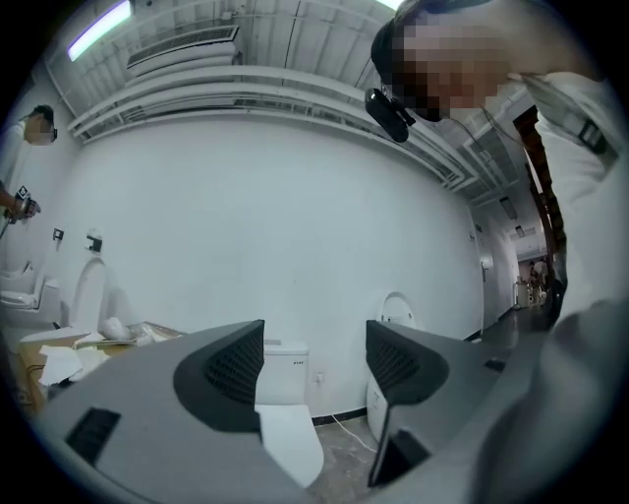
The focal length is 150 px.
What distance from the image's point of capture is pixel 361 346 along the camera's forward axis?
0.893 metres

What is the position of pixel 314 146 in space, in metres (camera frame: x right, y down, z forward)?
(-0.011, -0.964, 1.203)

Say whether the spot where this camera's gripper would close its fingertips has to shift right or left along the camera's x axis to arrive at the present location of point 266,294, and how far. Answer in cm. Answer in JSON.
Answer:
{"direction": "left", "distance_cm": 29.7}

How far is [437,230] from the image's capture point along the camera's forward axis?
140.9 cm

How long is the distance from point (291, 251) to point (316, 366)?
753 millimetres

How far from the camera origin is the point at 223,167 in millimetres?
930

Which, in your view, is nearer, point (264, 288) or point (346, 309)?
point (264, 288)

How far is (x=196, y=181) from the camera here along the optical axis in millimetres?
851

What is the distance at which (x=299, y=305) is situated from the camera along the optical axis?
86.0cm

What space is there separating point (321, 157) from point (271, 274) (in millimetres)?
1072

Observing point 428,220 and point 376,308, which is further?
point 428,220

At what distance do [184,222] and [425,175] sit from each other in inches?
103.86

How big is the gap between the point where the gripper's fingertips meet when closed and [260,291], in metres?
0.807

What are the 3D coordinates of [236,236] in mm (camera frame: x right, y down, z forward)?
(-495, -87, 853)

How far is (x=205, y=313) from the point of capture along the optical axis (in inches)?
27.79

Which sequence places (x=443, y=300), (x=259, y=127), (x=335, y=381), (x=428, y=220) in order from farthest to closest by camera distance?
(x=428, y=220), (x=443, y=300), (x=259, y=127), (x=335, y=381)

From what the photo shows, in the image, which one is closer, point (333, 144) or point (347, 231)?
point (347, 231)

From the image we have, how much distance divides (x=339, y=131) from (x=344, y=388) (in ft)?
7.636

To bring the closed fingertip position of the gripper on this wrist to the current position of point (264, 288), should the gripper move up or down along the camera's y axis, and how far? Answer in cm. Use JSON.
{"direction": "down", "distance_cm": 17.1}

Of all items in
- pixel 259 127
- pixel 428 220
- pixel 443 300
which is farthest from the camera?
pixel 428 220

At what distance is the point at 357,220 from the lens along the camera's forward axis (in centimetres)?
111.3

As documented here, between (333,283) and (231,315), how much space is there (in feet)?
2.145

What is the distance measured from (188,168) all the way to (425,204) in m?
2.329

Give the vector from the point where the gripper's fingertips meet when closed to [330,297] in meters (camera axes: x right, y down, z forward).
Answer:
(0.085, 0.248, 0.811)

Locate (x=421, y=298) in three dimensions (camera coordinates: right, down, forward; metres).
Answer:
(0.929, 0.426, 1.122)

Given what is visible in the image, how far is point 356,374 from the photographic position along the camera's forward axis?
83.9cm

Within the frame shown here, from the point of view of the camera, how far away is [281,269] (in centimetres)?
88.4
